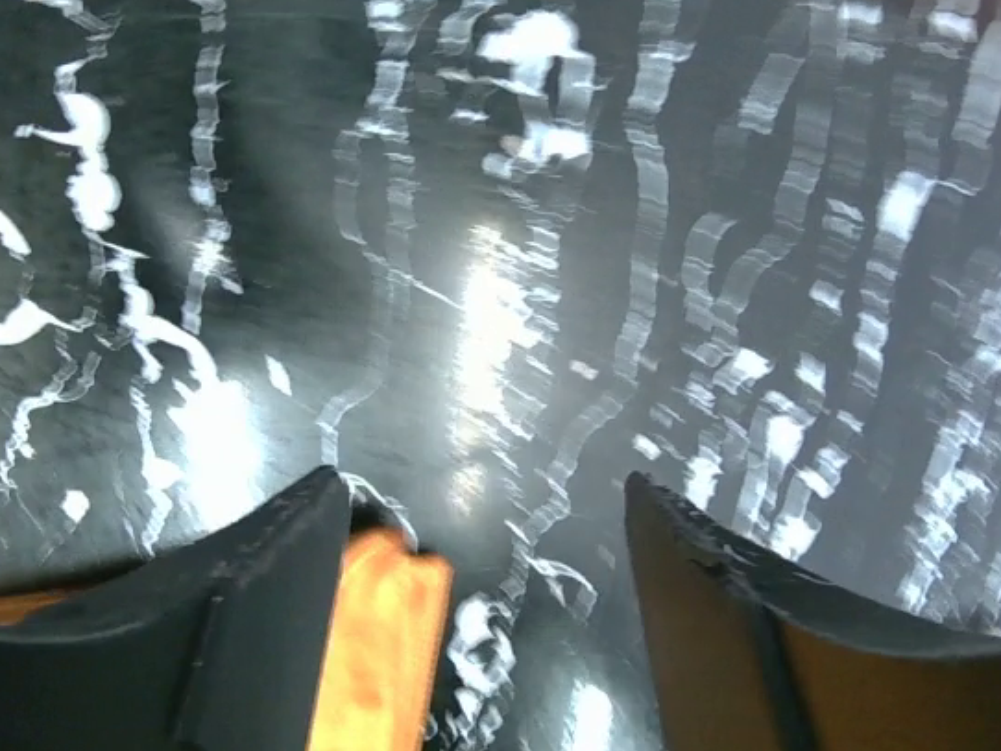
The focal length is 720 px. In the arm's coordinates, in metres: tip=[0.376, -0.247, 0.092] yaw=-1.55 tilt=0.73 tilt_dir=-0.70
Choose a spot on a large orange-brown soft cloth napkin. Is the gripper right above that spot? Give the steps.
Large orange-brown soft cloth napkin: pixel (392, 591)
Where the gripper would land: (364, 390)
Offset right in the picture ≈ 0.004 m
Offset up in the picture ≈ -0.065 m
Picture right, in the arm's axes = (cos(yaw), sin(yaw)) = (cos(-1.55), sin(-1.55)) = (0.021, -1.000)
Picture up, in the arm's axes = (-sin(yaw), cos(yaw)) = (1.000, 0.021)
Move = offset right × picture right + offset up × picture up = 0.004 × (0.021, -1.000) + (-0.065) × (1.000, 0.021) = (-0.065, -0.005) m
Target = tip + move = (0.376, -0.247) + (-0.065, -0.005) = (0.311, -0.252) m
Length of the move = √((-0.065)² + (-0.005)²) = 0.065 m
Lined up (within 0.02 m)? 0.065 ≥ 0.02, so no
